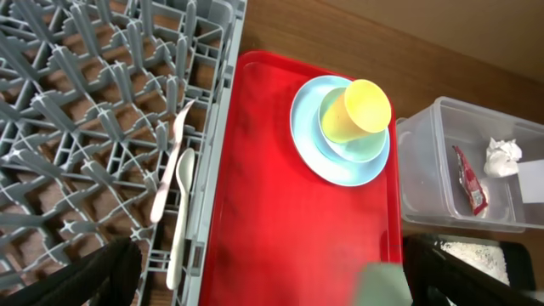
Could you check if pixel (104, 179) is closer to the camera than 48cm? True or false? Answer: True.
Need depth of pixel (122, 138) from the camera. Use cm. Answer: 33cm.
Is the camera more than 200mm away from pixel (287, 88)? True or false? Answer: True.
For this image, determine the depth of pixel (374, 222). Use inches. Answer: 17in.
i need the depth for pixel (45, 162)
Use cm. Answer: 28cm.
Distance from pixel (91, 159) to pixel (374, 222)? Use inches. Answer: 16in.
